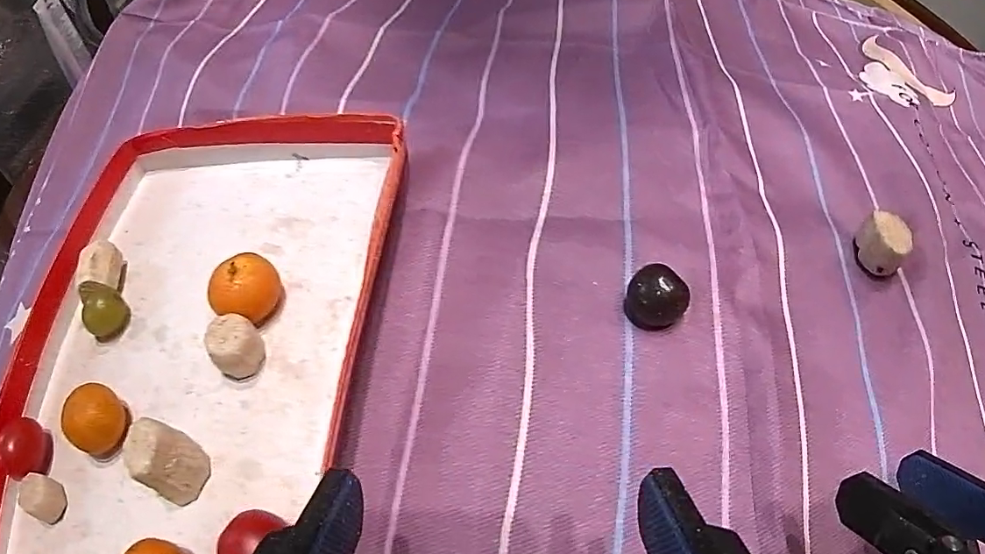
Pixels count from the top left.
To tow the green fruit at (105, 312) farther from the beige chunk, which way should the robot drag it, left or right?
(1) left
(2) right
1
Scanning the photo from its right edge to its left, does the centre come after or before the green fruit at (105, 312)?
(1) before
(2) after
1
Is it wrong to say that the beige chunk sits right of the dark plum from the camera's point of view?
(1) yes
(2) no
2
